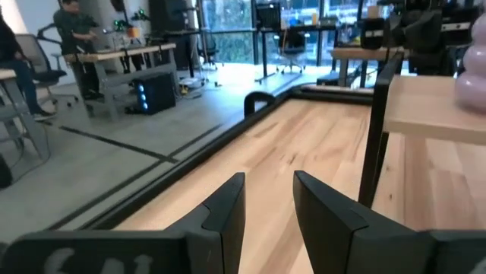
In the photo, the purple mug near (473, 72) is found to the right of the gripper.
The distance between the camera and the purple mug near (473, 72) comes out to 8 inches.
To point right at the purple mug near (473, 72), the image-frame shift for the gripper is up.
